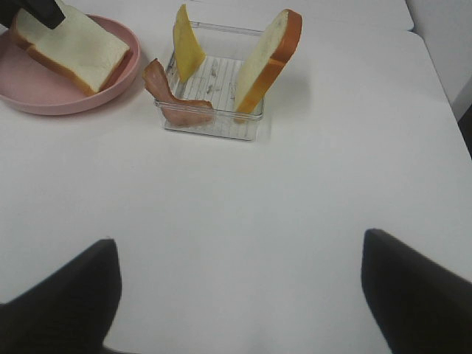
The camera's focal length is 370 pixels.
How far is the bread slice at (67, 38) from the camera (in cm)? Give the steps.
Physical size ≈ 9.4 cm
Edge pixels: (48, 68), (84, 14)
Apparent size = √((84 − 48)² + (68 − 14)²) = 65 px
Distance = focal length × physical size ÷ apparent size = 370 × 9.4 ÷ 65 = 53.5 cm
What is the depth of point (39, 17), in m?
0.44
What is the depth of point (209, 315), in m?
0.34
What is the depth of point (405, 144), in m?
0.49
